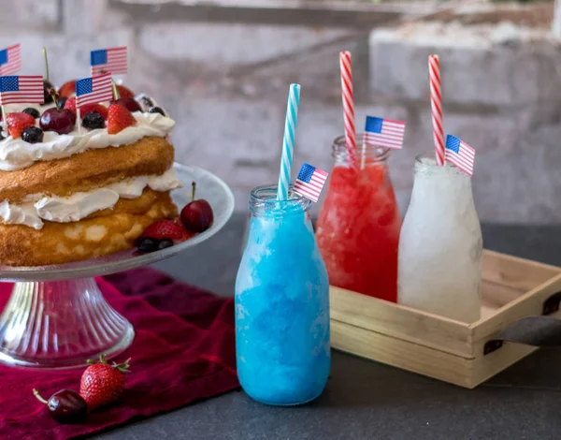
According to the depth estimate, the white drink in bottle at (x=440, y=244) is 39.2 inches from the camera.
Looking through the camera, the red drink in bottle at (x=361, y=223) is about 40.8 inches away.
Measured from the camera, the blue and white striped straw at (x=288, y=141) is 36.0 inches away.
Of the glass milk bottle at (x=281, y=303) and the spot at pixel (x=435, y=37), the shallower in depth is the glass milk bottle at (x=281, y=303).
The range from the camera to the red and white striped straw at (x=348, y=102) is 40.3 inches.
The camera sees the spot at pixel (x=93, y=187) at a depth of 38.8 inches.
